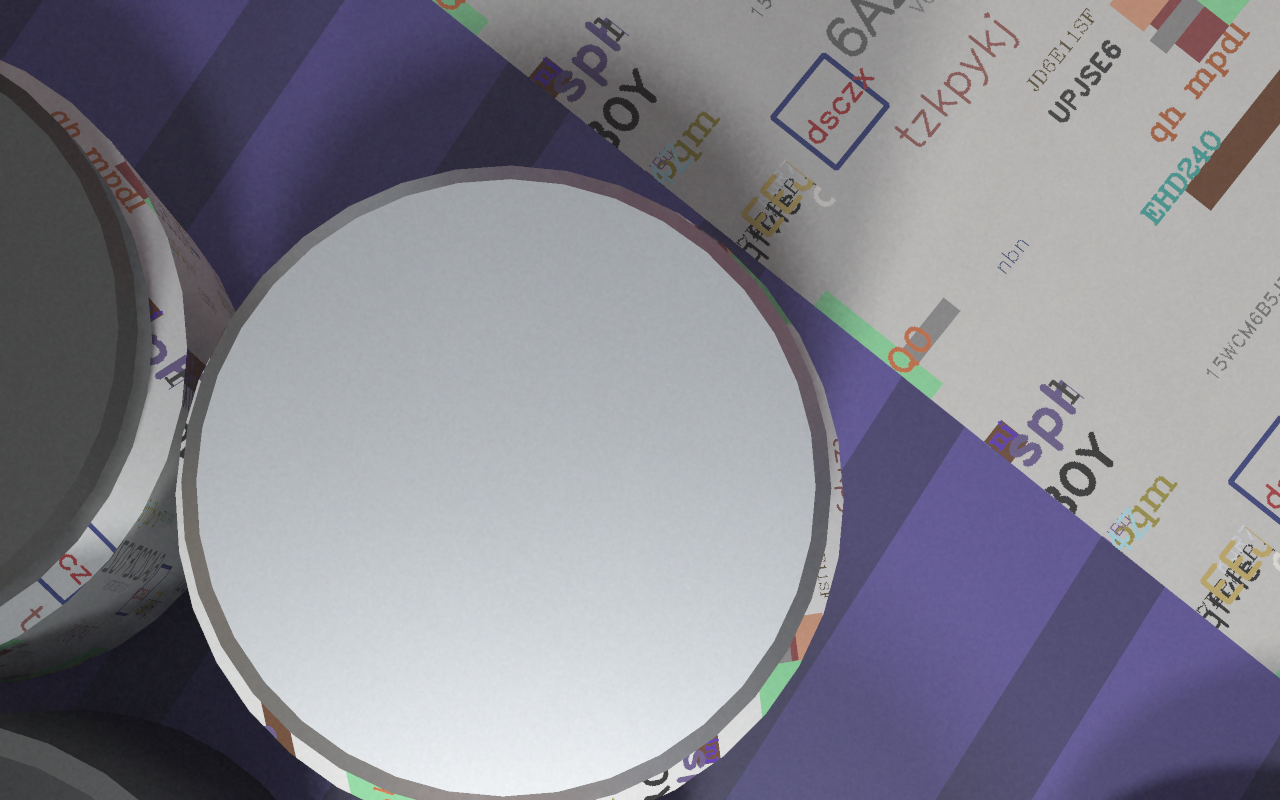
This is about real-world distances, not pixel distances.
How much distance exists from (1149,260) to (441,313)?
0.16 m

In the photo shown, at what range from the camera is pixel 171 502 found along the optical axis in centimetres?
35.5

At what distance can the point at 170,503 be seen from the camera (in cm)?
35.5

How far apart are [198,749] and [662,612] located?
11.8 centimetres

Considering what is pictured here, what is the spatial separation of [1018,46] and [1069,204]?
0.088 feet

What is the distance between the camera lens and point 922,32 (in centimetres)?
42.9

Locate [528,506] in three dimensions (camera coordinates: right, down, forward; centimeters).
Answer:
(-1.3, 1.2, 30.7)

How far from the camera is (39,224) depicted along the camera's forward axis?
321 mm

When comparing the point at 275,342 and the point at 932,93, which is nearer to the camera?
the point at 275,342

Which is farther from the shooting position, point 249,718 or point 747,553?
point 249,718

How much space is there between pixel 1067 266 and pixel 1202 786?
84 millimetres

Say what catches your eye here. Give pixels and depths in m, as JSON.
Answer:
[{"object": "jar", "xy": [509, 494], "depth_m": 0.307}]

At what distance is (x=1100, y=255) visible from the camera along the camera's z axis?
0.43 metres

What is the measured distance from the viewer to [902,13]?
429 millimetres

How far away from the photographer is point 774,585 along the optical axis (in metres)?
0.31

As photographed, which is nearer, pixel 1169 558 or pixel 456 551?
pixel 456 551

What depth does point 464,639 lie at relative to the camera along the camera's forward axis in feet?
1.00

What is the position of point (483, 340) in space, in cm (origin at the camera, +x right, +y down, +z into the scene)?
(-1.8, -0.7, 30.9)
